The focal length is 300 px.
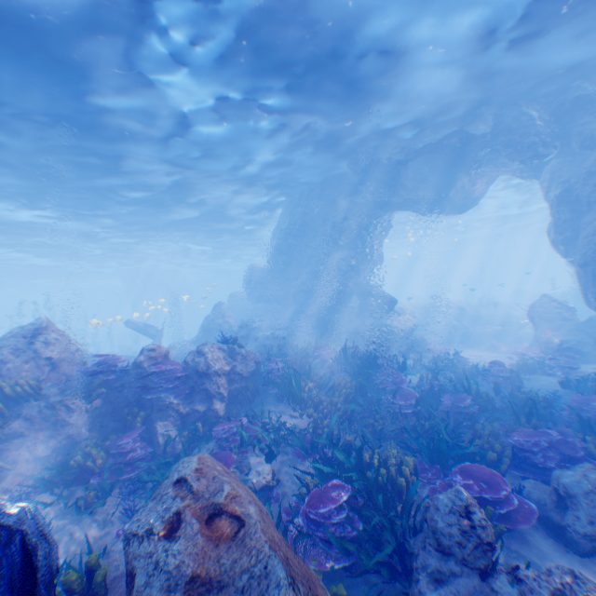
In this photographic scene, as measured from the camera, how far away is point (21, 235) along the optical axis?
2609 cm

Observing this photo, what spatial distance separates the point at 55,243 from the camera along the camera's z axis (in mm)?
29719

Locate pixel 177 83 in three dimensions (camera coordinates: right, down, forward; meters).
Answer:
(-4.37, -7.77, 10.79)

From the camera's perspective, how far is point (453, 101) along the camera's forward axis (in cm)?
1343

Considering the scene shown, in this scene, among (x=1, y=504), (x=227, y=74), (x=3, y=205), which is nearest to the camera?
(x=1, y=504)

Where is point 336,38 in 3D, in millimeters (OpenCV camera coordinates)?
(1243, -8343, 9586)

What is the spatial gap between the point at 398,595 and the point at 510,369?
11.5 m

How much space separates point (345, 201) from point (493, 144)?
324 inches

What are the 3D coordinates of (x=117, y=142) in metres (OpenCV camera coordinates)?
(-8.48, -7.30, 14.02)

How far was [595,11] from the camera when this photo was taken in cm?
954

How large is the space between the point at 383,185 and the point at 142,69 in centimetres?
1341

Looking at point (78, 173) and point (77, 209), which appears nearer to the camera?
point (78, 173)

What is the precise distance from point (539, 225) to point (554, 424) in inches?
1967

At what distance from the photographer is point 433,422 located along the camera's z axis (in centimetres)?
855

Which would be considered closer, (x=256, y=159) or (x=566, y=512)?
(x=566, y=512)

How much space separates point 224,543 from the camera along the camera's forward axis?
11.1 ft

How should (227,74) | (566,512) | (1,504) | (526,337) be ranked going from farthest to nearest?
(526,337) > (227,74) > (566,512) > (1,504)

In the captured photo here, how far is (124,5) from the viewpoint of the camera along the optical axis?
7.94 metres

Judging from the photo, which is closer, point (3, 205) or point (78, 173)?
point (78, 173)

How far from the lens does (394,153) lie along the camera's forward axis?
1577 centimetres

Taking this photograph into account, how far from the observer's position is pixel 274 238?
80.5 feet

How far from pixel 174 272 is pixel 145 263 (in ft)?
30.6

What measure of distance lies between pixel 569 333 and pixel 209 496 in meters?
19.4
